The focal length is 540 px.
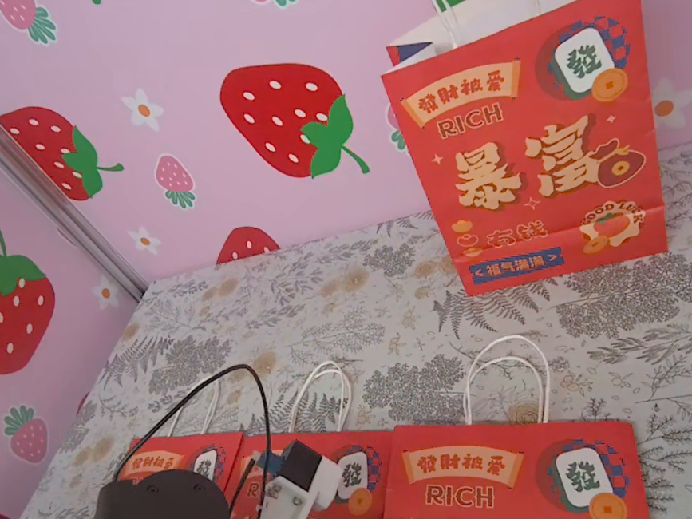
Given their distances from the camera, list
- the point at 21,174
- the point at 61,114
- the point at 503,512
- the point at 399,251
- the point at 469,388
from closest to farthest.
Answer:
the point at 503,512, the point at 469,388, the point at 399,251, the point at 61,114, the point at 21,174

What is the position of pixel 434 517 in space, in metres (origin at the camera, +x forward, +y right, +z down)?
(0.474, 0.081, 0.220)

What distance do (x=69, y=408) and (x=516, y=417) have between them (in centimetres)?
77.6

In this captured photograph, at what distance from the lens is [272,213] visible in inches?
34.69

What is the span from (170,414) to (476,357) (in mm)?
410

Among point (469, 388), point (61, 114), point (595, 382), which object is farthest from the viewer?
point (61, 114)

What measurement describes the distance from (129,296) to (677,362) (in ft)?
3.10

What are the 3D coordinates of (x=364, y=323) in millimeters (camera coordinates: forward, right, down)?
(700, 24, 81)

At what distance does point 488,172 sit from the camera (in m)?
0.55

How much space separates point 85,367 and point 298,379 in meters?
0.50

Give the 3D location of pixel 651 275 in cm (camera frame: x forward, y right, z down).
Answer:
(55.7, 31.2, 1.7)

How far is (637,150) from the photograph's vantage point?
50.3cm

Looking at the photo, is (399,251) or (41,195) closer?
(399,251)

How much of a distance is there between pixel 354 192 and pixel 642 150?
406mm

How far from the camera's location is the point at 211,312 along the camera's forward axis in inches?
34.82

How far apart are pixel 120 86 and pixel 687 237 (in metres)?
0.74

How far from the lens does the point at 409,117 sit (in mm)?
530

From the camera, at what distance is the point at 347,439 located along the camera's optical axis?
57.8cm

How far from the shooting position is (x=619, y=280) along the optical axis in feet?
1.86

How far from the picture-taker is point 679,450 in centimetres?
42.9

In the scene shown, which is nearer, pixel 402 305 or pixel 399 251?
pixel 402 305

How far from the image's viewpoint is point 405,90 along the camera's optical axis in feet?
1.69

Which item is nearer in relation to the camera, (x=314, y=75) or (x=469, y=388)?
(x=469, y=388)
